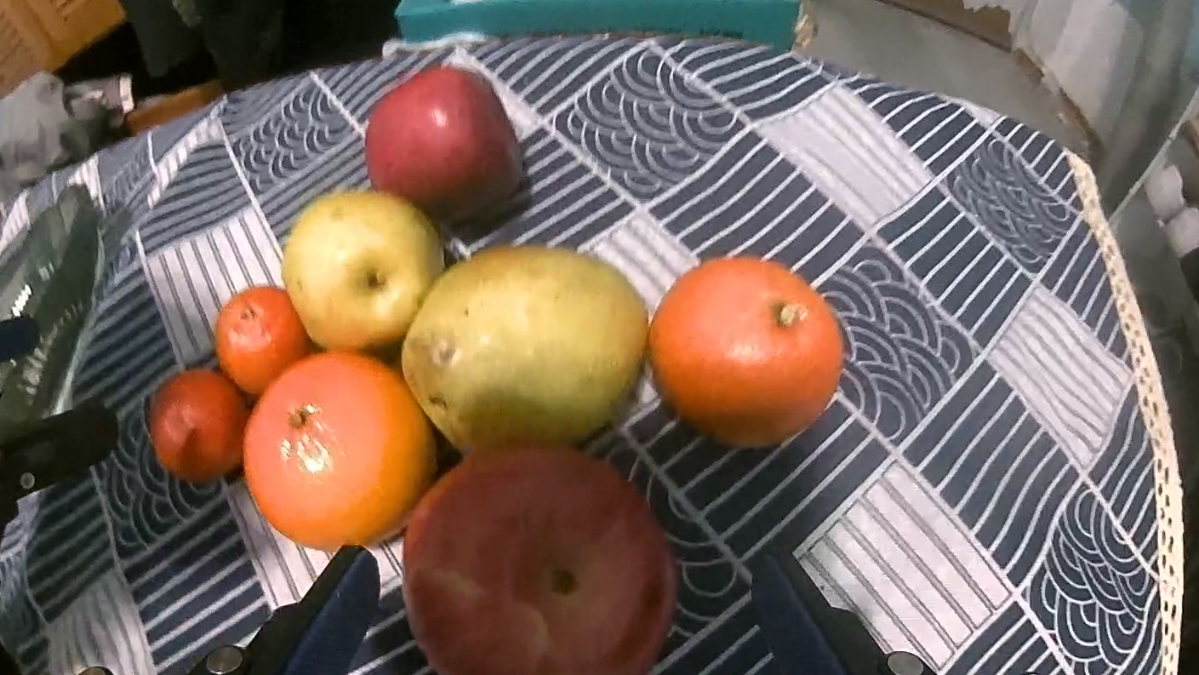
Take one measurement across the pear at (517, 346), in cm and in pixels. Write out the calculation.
Actual size ~ 7.3 cm
Endpoints: (401, 356), (648, 335)
Size in pixels = sqrt((648 - 401)**2 + (356 - 335)**2) = 248 px
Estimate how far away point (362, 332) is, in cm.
15.9
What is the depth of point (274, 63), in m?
0.50
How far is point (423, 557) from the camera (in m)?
0.12
